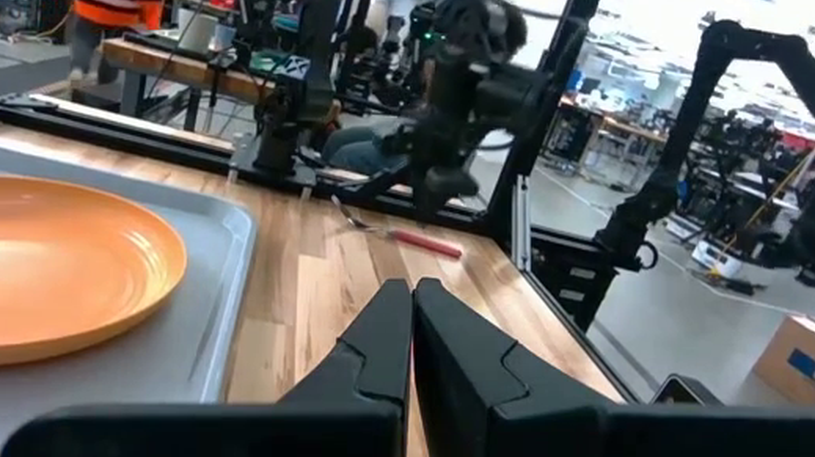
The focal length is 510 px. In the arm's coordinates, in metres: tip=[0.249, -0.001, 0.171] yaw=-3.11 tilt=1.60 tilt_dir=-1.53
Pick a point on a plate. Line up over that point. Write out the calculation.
Plate: at (3, 263)
Going straight down, the gripper lands: below the picture
Offset right in the picture ≈ -0.261 m
Offset up in the picture ≈ 0.263 m
Picture right, in the arm's axes = (cos(yaw), sin(yaw)) = (cos(-3.11), sin(-3.11)) = (-1.000, -0.032)
Picture up, in the arm's axes = (-sin(yaw), cos(yaw)) = (0.032, -1.000)
Move = offset right × picture right + offset up × picture up = -0.261 × (-1.000, -0.032) + 0.263 × (0.032, -1.000) = (0.269, -0.255) m
New position = tip + move = (0.249, -0.001) + (0.269, -0.255) = (0.518, -0.256) m
Distance to move = √(0.269² + (-0.255)²) = 0.371 m
Lined up before moving (within 0.02 m)? 0.371 ≥ 0.02, so no
